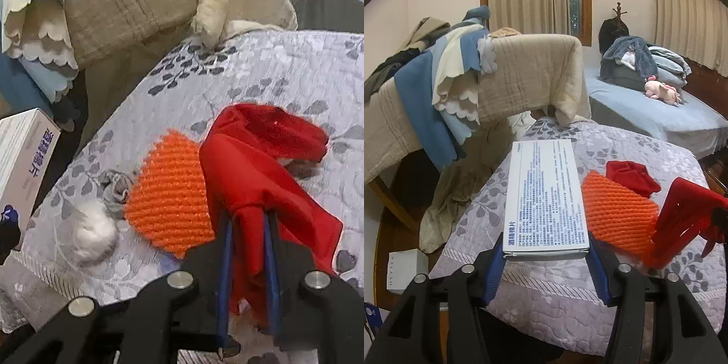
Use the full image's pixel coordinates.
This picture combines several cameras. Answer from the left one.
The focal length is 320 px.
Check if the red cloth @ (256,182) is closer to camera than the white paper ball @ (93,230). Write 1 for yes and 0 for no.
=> 1
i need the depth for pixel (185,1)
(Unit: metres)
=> Around 0.556 metres.
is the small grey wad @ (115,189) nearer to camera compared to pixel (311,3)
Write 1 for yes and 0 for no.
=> 1
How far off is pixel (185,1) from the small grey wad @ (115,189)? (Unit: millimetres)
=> Around 428 millimetres.
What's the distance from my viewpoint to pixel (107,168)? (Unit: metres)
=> Around 0.424 metres.
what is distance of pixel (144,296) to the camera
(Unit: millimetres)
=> Around 76 millimetres.
